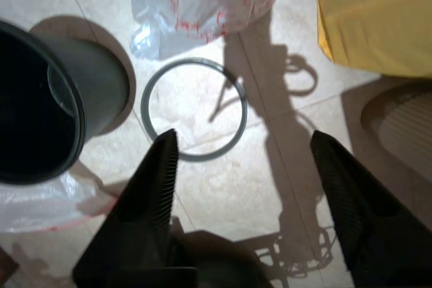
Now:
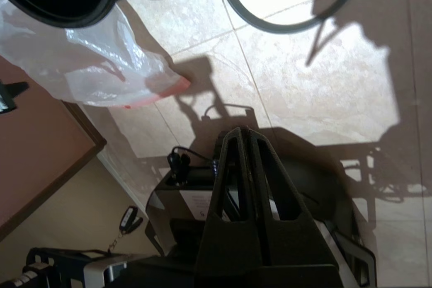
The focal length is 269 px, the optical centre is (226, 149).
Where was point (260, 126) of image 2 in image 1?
[185, 231]
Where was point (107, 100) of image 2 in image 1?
[30, 226]
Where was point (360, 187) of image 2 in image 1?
[274, 269]
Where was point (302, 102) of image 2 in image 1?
[217, 208]
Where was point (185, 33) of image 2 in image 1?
[115, 161]
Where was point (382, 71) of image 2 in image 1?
[270, 182]
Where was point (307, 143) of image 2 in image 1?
[226, 240]
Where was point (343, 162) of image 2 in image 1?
[256, 251]
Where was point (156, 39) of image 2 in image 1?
[87, 166]
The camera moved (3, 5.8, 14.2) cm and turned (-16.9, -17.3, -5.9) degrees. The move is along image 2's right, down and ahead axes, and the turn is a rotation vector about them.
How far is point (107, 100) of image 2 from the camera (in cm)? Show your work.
Match in image 1: (30, 226)
Lens distortion: small
Corrected for the turn = (30, 226) rotated by (16.9, 17.3, 5.9) degrees = (136, 126)
Parallax in x = 136 - 107 = 29 px
Pixels from centre = 136 - 226 = -90 px
Depth = (focal length · move right - pixels from centre · move ahead) / parallax = (269 · 3 - (-90) · 14.2) / 29 = (807 - (-1278)) / 29 = 2085 / 29 = 71.9 cm
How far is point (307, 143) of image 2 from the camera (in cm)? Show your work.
Match in image 1: (226, 240)
Lens distortion: small
Corrected for the turn = (226, 240) rotated by (16.9, 17.3, 5.9) degrees = (303, 163)
Parallax in y = 163 - 143 = 20 px
Pixels from centre = 163 - 149 = 14 px
Depth = (focal length · move down - pixels from centre · move ahead) / parallax = (269 · 5.8 - 14 · 14.2) / 20 = (1560.2 - 198.8) / 20 = 1361.4 / 20 = 68.1 cm
